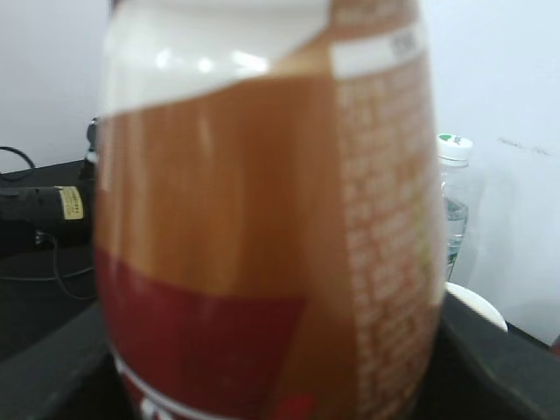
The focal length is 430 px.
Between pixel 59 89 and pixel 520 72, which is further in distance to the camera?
pixel 59 89

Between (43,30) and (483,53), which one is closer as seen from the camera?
(483,53)

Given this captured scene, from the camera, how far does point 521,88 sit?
429 mm

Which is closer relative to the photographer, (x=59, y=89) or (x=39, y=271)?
(x=39, y=271)

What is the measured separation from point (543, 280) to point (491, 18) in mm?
274

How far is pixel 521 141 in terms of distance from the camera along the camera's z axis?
441 millimetres

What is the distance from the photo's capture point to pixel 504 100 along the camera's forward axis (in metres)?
0.44

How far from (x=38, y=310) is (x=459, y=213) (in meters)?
0.43

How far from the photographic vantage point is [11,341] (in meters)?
0.38

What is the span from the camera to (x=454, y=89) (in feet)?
1.58

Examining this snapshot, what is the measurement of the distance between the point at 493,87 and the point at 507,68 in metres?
0.02

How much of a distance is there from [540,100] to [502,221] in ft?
0.44

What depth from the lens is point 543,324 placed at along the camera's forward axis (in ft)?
1.51

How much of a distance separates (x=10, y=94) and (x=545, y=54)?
2.340 ft

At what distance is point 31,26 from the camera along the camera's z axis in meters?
0.64

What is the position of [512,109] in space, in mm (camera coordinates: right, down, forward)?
(234, -86, 440)

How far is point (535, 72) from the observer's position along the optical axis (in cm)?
41.5

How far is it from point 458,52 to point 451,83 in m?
0.03

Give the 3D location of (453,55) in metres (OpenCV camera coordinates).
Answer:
(0.187, -0.151, 0.472)

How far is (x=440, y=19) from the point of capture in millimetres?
471

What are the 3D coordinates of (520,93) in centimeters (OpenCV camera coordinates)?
(23.7, -10.0, 43.1)
